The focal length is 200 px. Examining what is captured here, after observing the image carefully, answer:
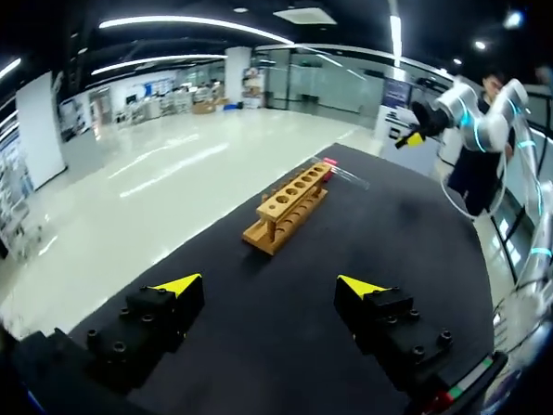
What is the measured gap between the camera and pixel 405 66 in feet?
11.648

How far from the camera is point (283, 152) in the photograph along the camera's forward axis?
3168 mm

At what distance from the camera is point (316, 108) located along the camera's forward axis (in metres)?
5.484

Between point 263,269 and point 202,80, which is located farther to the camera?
point 202,80

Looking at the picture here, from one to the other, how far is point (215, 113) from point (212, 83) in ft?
4.774

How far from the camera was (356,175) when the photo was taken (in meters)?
0.629

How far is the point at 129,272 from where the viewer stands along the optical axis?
3.643 feet

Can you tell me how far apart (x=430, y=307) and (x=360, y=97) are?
20.134ft

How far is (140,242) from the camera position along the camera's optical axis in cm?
138.1

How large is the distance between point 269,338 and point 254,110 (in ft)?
21.993

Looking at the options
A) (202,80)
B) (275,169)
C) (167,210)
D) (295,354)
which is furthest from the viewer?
(202,80)

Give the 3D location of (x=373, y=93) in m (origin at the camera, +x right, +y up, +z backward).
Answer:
(2.855, 3.372, -4.534)

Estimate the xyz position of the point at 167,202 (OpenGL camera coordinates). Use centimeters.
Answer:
(-118.0, 5.0, -188.5)

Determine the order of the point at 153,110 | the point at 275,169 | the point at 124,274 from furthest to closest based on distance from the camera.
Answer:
the point at 153,110
the point at 275,169
the point at 124,274

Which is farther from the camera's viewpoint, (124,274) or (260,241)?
(124,274)

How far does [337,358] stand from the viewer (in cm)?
18.0

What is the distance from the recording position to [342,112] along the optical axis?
5.132 m

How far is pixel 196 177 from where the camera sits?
2.362 meters

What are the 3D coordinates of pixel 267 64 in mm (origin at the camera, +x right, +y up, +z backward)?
(-306, 4786, -5273)

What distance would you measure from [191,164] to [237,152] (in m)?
0.810

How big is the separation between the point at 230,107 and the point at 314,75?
295.5 centimetres

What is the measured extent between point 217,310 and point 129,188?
2.690 m

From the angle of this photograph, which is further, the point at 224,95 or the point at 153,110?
the point at 224,95
